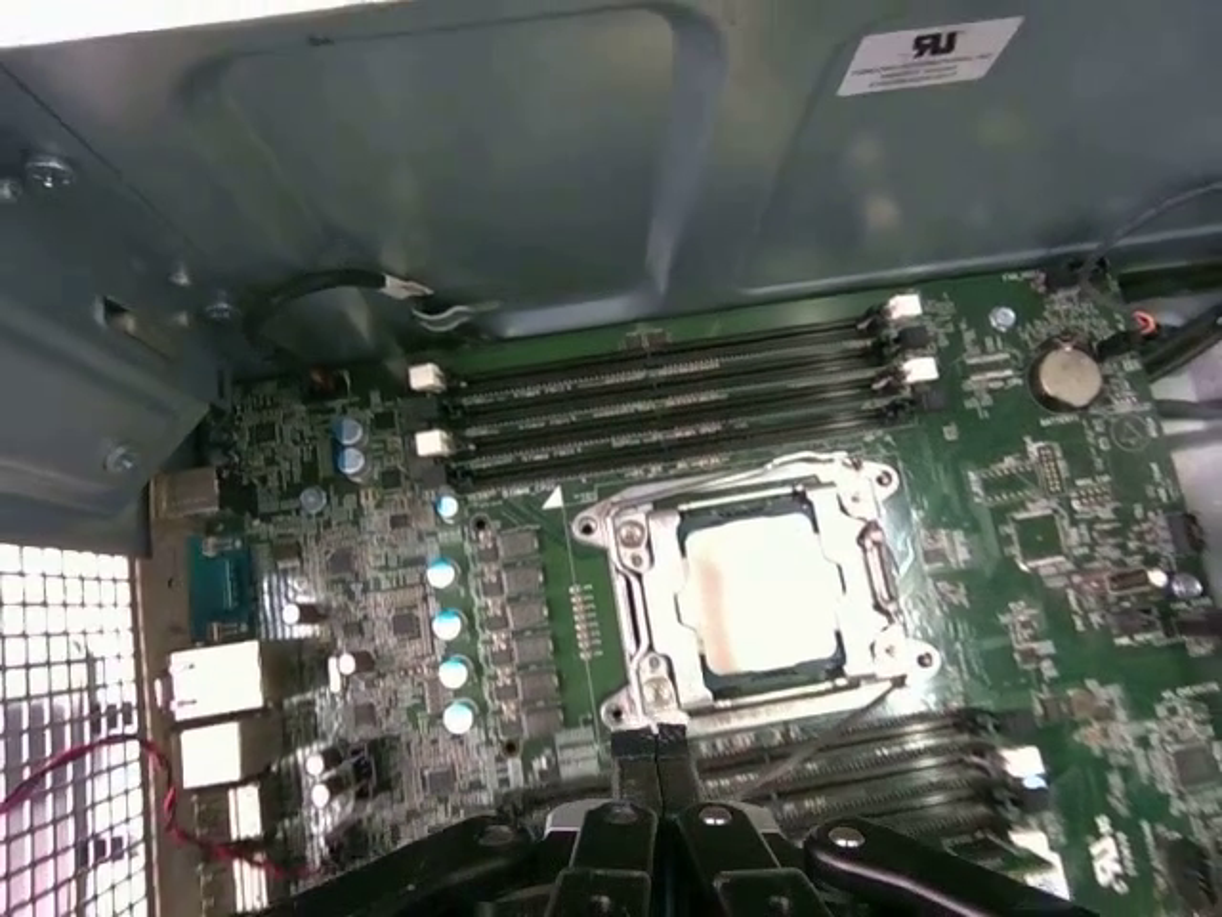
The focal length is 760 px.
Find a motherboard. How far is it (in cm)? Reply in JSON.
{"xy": [736, 524], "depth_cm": 22.6}
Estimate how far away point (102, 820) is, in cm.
16.5
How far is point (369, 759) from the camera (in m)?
0.209
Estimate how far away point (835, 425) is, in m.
0.239
